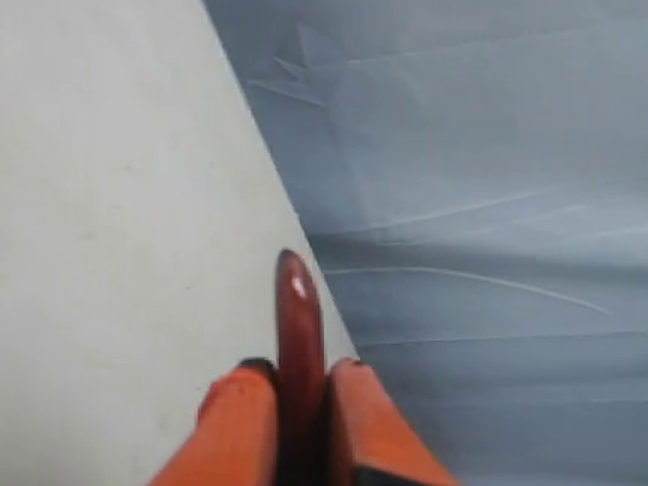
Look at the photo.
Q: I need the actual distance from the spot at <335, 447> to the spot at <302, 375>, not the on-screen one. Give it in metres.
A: 0.011
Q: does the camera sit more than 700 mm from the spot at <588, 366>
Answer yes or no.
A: Yes.
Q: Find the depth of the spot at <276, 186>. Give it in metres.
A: 0.496
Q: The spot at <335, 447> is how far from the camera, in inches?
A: 4.2
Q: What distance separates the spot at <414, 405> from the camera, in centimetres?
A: 112.2
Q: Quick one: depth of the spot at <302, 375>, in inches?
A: 4.4
